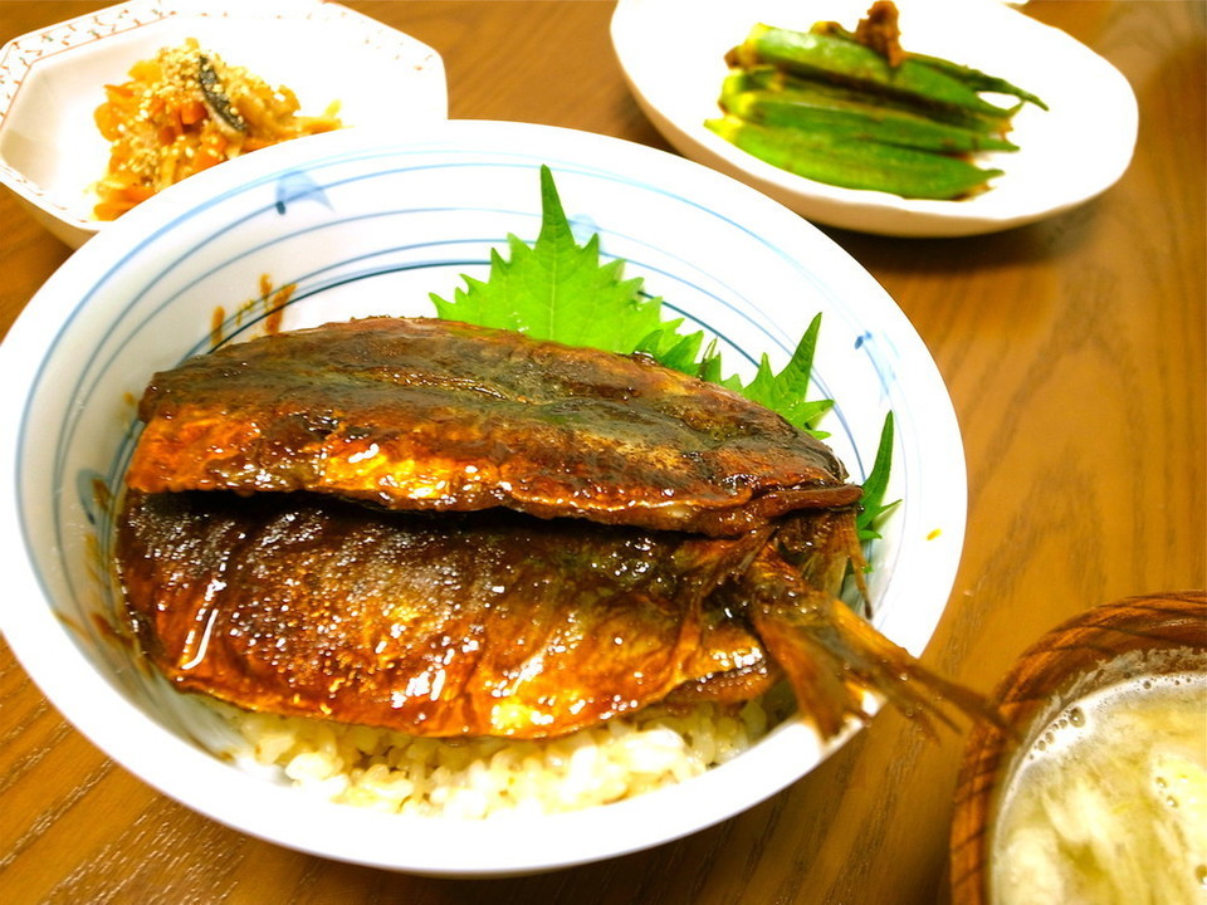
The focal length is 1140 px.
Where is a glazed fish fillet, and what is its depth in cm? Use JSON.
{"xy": [474, 429], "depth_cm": 19.0}
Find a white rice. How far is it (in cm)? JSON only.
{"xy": [499, 759], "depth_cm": 19.9}
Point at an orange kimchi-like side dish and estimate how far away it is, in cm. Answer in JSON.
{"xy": [189, 123], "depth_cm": 31.7}
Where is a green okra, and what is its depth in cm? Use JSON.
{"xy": [849, 120], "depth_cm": 36.6}
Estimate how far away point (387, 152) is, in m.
0.243
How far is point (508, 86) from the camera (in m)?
0.375
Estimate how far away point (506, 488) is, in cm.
18.3
